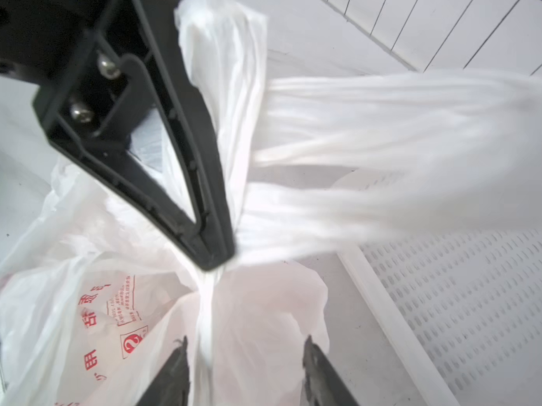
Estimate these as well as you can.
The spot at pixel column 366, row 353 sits 0.292 m from the camera.
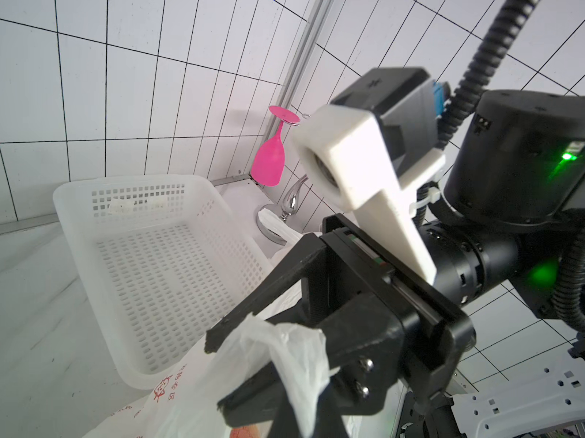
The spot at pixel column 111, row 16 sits 0.373 m from the camera.
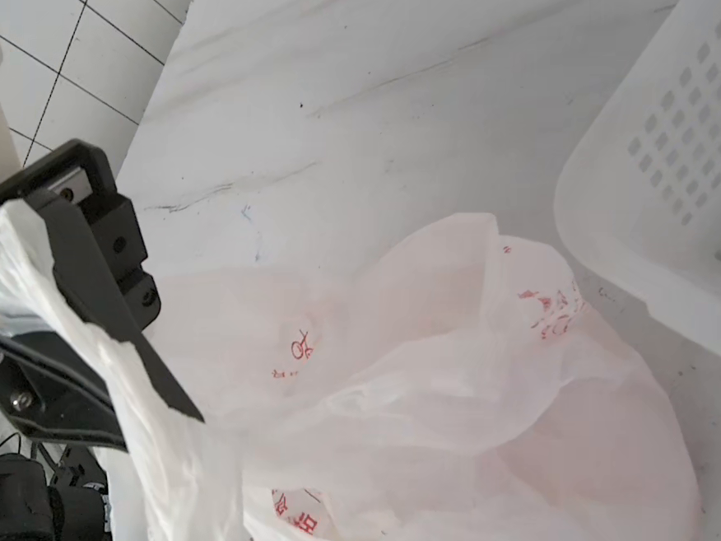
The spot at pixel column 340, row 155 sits 0.499 m from the camera.
